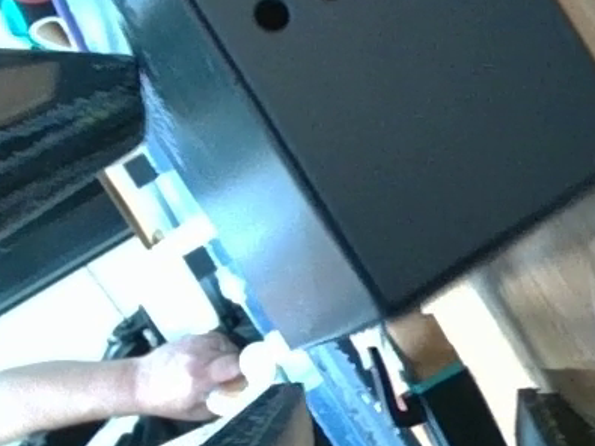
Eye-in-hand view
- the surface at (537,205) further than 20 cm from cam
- no
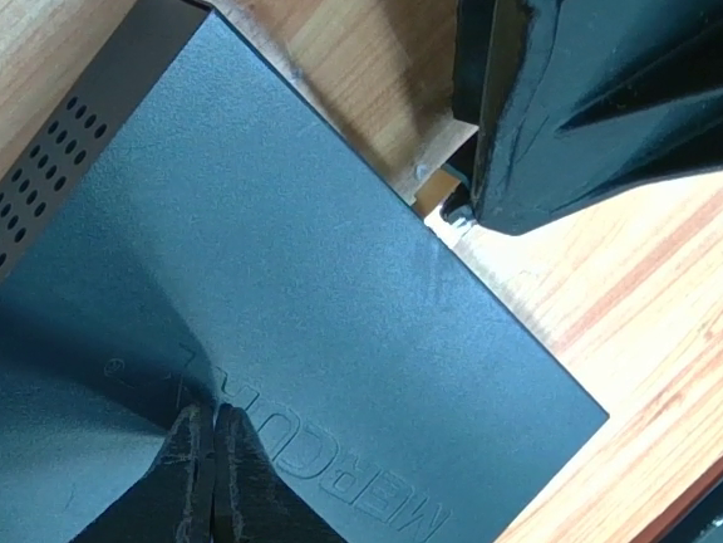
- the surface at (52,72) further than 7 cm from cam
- yes
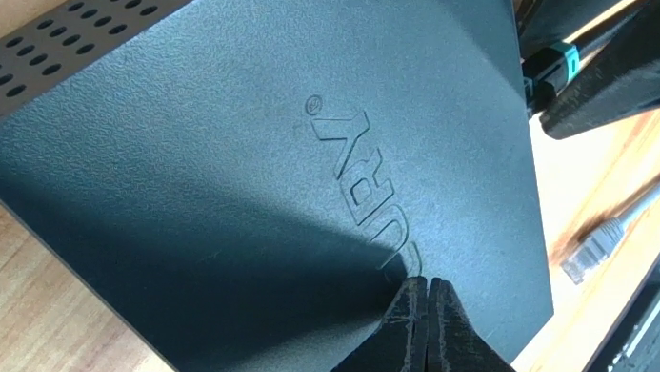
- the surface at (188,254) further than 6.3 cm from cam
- yes
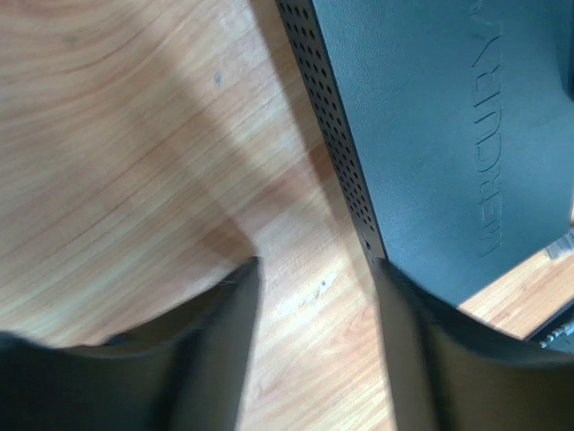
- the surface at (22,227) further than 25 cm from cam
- no
